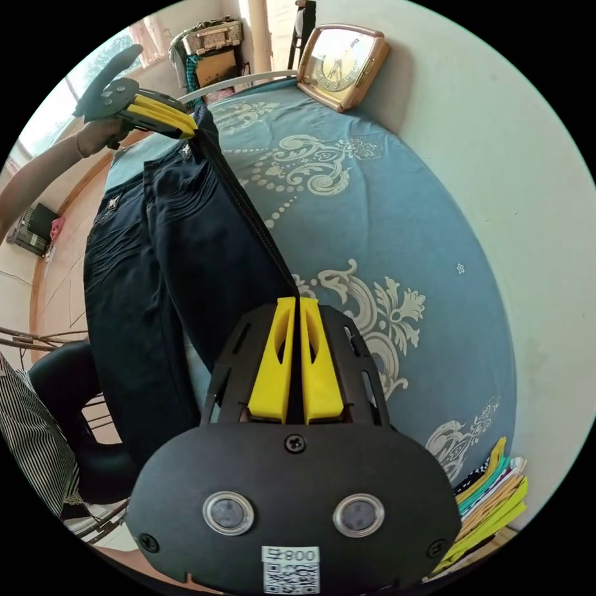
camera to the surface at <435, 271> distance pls Roughly 40.1 cm.
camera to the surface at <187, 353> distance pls Roughly 36.5 cm.
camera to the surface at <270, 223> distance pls Roughly 43.4 cm.
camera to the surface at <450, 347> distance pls Roughly 36.0 cm.
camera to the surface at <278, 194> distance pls Roughly 45.4 cm.
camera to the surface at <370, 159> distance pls Roughly 48.2 cm.
